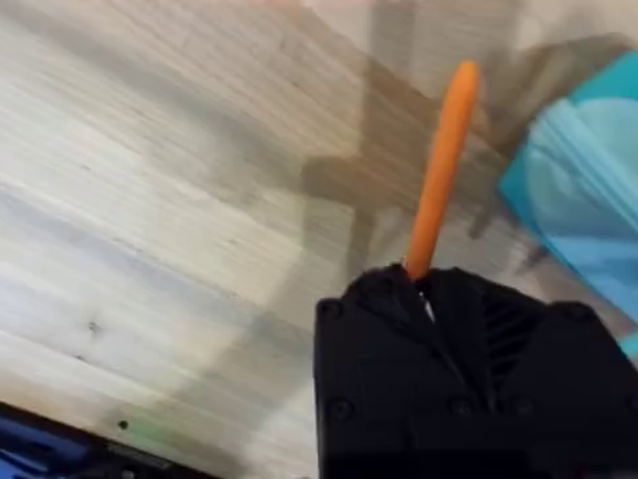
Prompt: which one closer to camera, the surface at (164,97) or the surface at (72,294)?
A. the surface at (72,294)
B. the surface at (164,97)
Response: B. the surface at (164,97)

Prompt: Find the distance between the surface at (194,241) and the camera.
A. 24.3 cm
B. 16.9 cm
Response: A. 24.3 cm

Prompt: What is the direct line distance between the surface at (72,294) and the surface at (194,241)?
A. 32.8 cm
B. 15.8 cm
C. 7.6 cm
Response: C. 7.6 cm

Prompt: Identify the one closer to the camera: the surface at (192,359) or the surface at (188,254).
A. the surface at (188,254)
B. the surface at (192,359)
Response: A. the surface at (188,254)

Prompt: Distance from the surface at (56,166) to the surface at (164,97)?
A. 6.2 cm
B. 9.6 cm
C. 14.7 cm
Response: A. 6.2 cm

